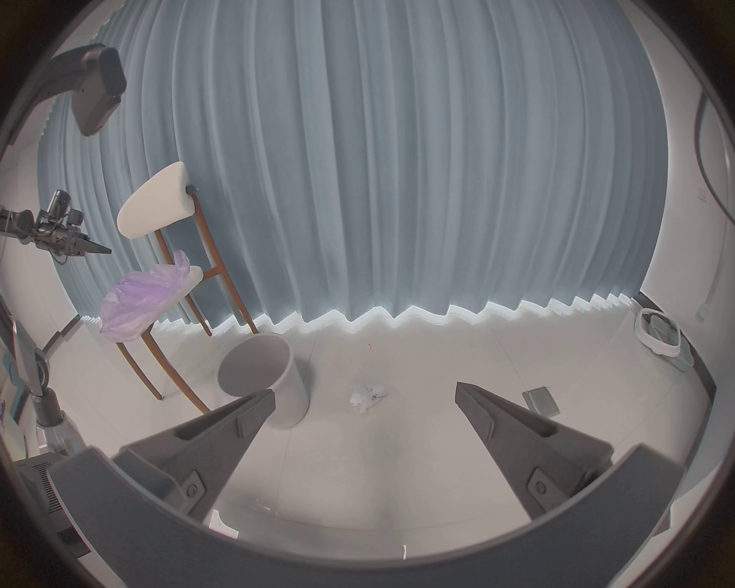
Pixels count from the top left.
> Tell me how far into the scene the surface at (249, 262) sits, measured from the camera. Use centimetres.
73.4cm
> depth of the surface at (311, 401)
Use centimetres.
60.4cm
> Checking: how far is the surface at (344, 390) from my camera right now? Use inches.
25.2in
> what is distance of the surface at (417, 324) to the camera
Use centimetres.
90.6cm
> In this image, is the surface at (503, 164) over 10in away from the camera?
yes
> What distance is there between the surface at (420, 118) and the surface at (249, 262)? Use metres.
0.825m
